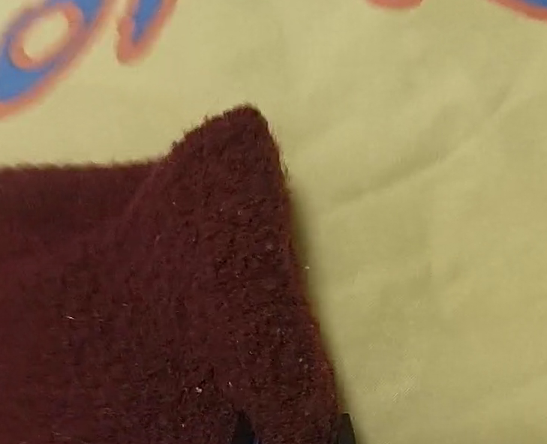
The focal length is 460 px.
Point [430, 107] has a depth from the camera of 0.157 meters.
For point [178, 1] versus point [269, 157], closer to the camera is point [269, 157].
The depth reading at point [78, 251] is 0.134 meters.
